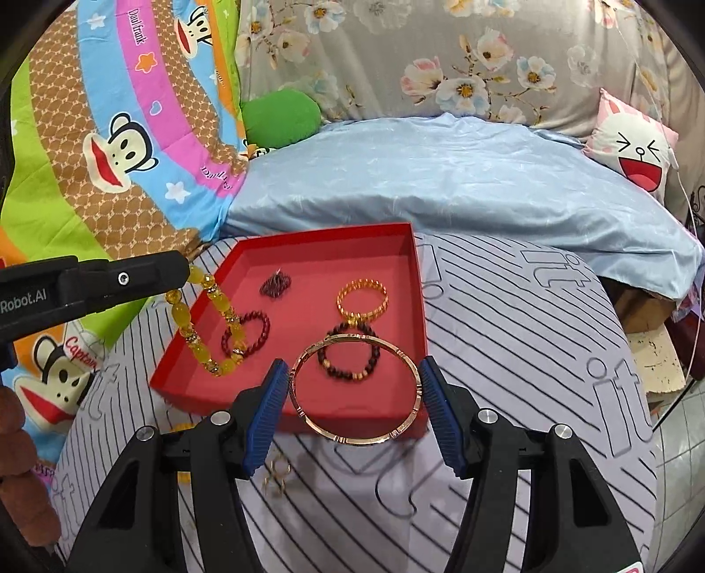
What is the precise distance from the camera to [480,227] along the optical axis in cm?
39.6

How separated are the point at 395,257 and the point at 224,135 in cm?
70.5

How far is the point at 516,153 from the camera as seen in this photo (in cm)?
58.3

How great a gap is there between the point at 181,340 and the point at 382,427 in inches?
8.57

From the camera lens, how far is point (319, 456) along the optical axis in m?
0.183

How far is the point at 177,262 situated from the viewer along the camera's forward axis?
109 mm

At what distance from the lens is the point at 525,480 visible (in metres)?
0.135

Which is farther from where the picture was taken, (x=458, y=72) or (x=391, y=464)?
(x=458, y=72)

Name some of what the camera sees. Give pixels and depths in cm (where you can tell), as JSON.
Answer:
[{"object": "green cushion", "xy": [280, 117], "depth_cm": 88.2}, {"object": "cartoon monkey quilt", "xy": [110, 141]}, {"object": "thin gold bangle", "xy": [355, 437]}, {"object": "cat pillow", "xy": [635, 132]}, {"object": "chunky yellow bead bracelet", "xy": [201, 324]}, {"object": "blue blanket", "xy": [441, 185], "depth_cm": 43.8}]

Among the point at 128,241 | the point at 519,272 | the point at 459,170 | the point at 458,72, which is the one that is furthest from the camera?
the point at 458,72

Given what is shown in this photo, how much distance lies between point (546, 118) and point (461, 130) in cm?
44.6

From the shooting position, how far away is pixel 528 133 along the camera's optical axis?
75.0cm

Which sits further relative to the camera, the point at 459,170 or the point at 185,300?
the point at 459,170

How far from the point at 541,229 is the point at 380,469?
0.425 metres

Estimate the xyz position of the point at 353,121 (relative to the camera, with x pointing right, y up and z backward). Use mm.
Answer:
(-2, 752, -1005)

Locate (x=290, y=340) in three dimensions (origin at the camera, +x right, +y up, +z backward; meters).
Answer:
(-0.066, -0.045, -0.275)

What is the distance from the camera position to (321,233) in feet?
1.122

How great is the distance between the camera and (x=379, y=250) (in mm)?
350
